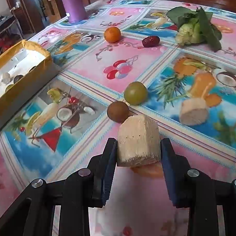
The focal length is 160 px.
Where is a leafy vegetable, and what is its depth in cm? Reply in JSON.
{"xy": [195, 30], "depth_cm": 22.7}
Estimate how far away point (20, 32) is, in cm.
281.6
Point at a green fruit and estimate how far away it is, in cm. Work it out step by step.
Position in the image: (135, 93)
Endpoints: (129, 83), (141, 104)
Size in the image = √((141 − 129)² + (104 − 83)²) = 24 px
Actual size ≈ 2.6 cm
Depth = focal length × actual size / size in the image = 160 × 2.6 / 24 = 17.3 cm
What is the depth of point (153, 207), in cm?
10.8
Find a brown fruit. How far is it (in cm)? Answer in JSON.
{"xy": [118, 111], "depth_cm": 15.6}
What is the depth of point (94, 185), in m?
0.070
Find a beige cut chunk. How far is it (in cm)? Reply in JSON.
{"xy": [139, 142], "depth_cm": 10.2}
